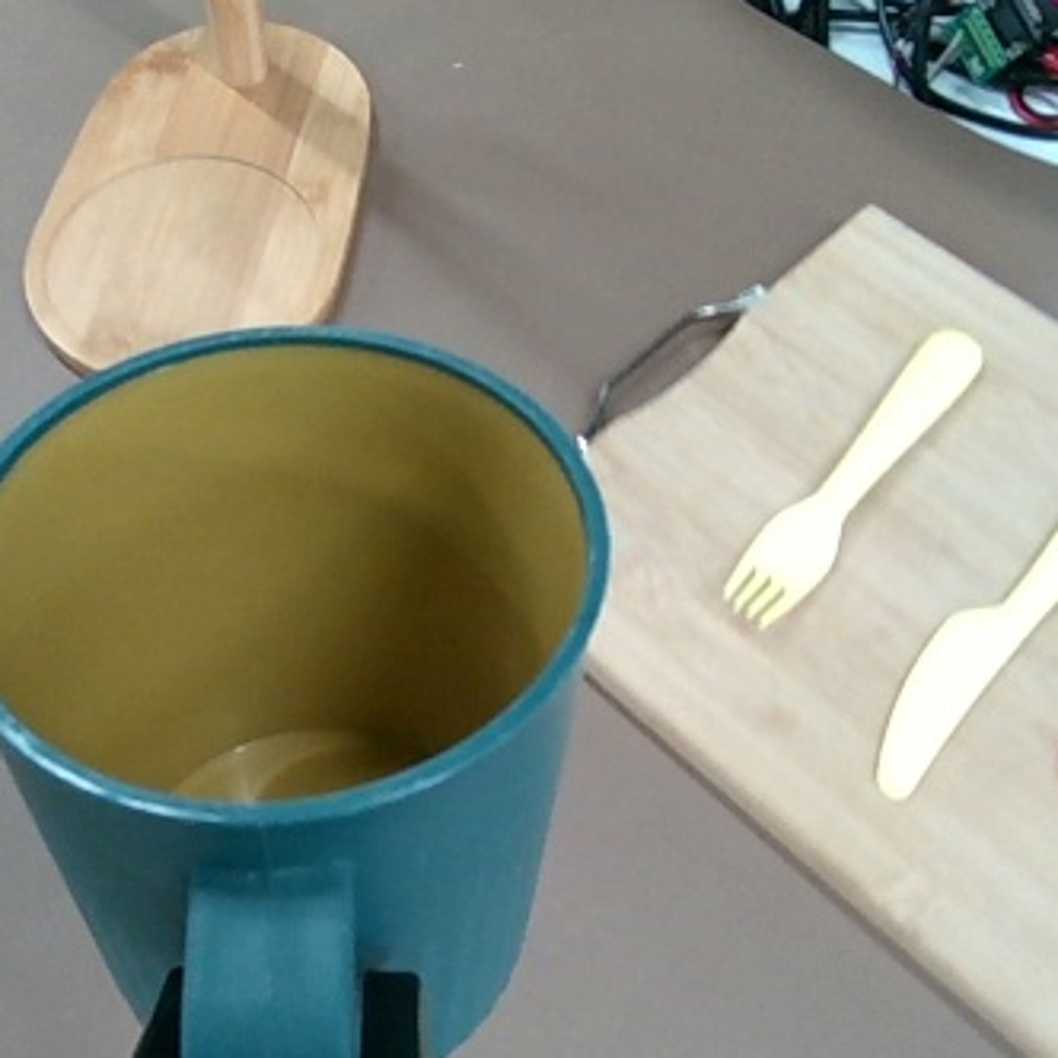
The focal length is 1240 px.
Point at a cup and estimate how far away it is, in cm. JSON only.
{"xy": [275, 581], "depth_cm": 20.7}
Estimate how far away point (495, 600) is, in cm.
19.1
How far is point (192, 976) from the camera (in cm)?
12.7
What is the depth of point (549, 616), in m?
0.17
